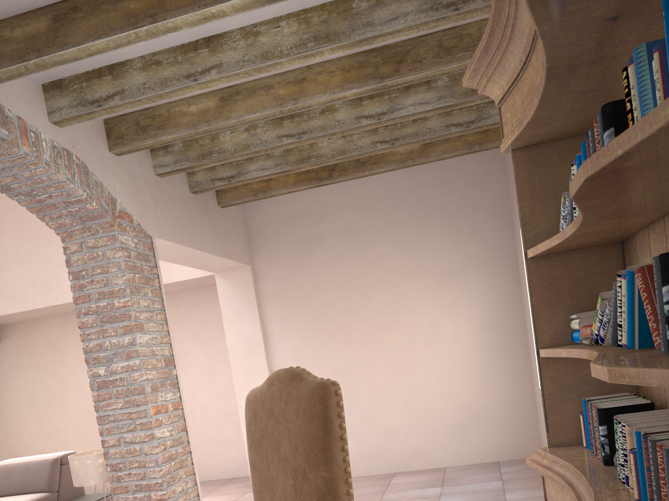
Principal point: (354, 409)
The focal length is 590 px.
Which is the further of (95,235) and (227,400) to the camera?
(227,400)

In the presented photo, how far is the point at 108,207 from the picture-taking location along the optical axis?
3.60 metres

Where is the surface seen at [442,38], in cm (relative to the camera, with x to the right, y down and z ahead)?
(48, -202, 322)

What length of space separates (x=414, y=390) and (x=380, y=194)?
1.89 m

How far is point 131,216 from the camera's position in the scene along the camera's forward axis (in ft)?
12.6

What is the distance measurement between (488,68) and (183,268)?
499 cm

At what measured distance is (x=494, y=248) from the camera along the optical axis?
5.44 m

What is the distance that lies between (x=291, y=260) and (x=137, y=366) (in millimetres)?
2523

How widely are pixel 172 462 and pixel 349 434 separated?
7.60 feet

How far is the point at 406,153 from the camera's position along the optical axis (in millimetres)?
4873

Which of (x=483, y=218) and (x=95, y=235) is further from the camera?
(x=483, y=218)

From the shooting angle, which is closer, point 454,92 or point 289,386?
point 289,386

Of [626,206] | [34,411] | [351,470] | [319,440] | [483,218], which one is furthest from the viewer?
[34,411]

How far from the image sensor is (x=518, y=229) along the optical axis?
16.3ft

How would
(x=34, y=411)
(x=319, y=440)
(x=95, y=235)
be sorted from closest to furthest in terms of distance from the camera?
(x=319, y=440)
(x=95, y=235)
(x=34, y=411)

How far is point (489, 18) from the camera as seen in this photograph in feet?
4.52

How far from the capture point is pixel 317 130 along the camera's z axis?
3938 mm

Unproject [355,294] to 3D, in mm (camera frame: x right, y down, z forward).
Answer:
(5, -1108, 5746)

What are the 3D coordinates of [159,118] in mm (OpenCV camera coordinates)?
(-1184, -1760, 3588)

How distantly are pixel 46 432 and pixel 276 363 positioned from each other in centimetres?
346

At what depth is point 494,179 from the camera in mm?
5369

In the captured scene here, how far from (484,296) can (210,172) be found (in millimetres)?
2621

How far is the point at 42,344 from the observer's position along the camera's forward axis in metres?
7.26
